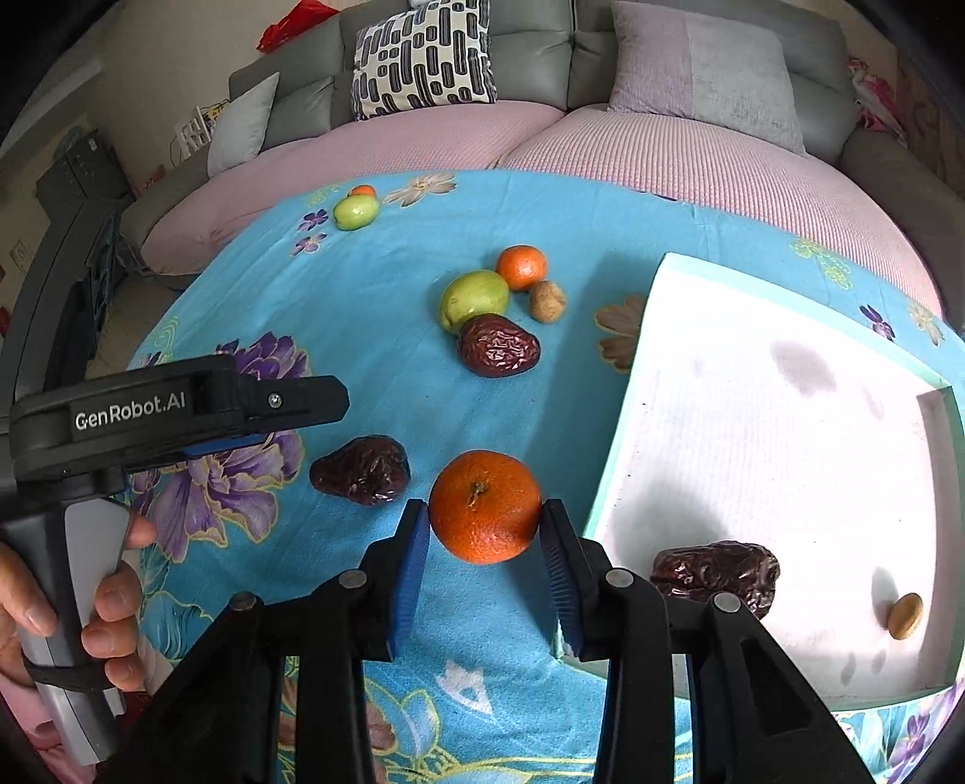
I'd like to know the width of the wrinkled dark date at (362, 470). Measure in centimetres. 3.2 cm
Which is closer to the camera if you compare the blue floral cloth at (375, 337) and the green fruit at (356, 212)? The blue floral cloth
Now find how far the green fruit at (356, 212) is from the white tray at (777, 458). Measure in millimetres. 408 mm
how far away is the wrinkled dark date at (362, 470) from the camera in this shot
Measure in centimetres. 16.3 cm
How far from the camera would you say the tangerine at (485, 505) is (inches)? 4.3 in
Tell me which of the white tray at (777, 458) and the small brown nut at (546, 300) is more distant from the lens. The small brown nut
